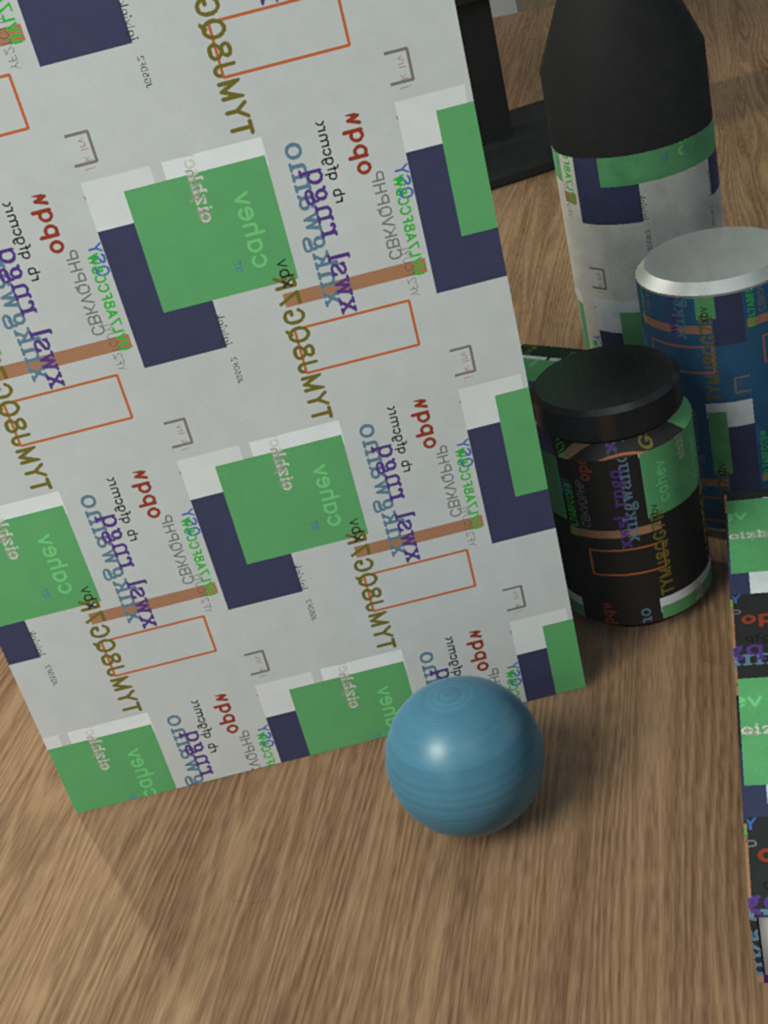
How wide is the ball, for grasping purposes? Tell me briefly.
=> About 5.5cm.
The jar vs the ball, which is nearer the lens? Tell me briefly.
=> The ball, it seems.
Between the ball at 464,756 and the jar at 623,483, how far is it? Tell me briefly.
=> ~13.5cm
